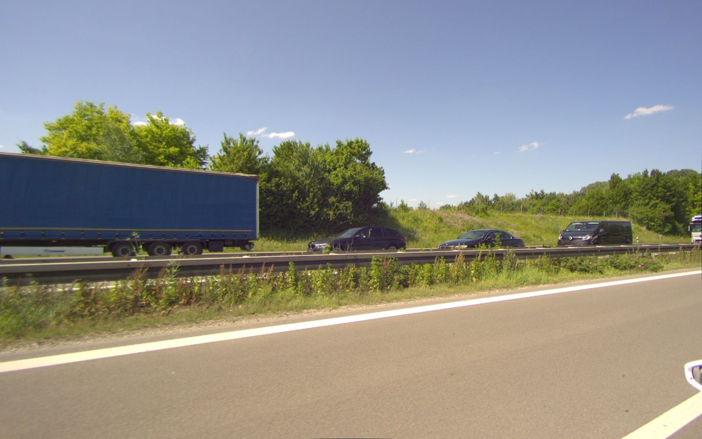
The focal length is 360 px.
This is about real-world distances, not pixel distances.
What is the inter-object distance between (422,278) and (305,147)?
26.4 meters

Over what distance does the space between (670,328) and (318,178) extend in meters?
35.9

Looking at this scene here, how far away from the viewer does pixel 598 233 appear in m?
20.4

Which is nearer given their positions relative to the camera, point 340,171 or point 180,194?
point 180,194

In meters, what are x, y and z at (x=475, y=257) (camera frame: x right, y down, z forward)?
(3.32, 0.92, 9.81)

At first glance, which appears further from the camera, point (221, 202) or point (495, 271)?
point (221, 202)

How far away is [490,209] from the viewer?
4969cm

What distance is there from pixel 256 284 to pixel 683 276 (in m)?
12.5

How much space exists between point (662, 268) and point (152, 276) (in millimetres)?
15545

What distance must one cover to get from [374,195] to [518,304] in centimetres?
3064

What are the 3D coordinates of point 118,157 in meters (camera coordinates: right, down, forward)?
(-17.64, -4.66, 26.98)

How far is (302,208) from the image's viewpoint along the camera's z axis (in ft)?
102

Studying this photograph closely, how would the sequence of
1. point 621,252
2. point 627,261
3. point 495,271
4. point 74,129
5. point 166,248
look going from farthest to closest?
point 74,129 > point 621,252 > point 627,261 > point 495,271 > point 166,248

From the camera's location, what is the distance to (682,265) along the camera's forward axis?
13.7 metres

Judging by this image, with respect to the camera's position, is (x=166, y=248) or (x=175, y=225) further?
(x=175, y=225)

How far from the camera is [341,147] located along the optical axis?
43119mm

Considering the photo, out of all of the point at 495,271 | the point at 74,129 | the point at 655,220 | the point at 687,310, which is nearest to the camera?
the point at 687,310

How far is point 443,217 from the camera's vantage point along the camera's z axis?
4200cm

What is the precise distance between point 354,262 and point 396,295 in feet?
4.21

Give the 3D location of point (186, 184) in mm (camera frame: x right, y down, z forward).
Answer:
(-7638, -1647, 16410)

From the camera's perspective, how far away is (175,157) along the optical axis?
33.0 meters

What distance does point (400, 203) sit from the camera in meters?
41.9

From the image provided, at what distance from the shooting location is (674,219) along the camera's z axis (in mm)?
70961
